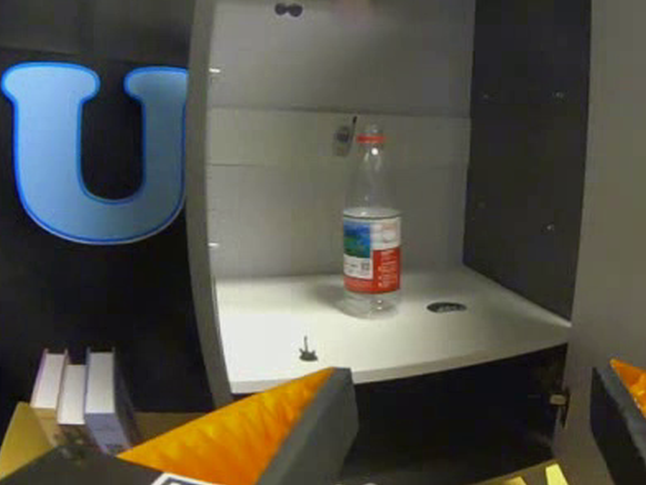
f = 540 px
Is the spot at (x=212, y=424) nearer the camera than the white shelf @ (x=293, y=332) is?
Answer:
Yes.
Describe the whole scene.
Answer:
A clear plastic bottle with a red cap and a colourful label stands on a white shelf inside an open cabinet. To the left, a large blue letter U is on a dark background, with some books below it. Orange and dark grey gripper fingers show at the bottom of the view.
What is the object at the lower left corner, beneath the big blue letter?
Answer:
A row of upright books.
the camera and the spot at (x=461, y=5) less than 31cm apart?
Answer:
No.
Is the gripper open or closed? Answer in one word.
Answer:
Open
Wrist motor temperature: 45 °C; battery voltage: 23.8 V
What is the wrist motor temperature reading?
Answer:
45 °C
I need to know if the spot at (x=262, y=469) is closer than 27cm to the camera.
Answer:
Yes.
